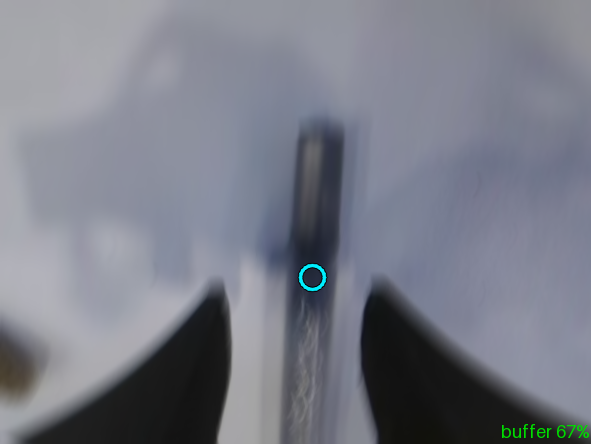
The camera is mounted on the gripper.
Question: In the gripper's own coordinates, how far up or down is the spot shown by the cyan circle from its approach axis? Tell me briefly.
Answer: Offset is 0.4 centimetres up.

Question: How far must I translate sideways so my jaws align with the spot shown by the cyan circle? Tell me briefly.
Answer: Looks like 0.5 centimetres right.

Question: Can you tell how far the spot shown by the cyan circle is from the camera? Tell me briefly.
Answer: Somewhere near 12.3 centimetres.

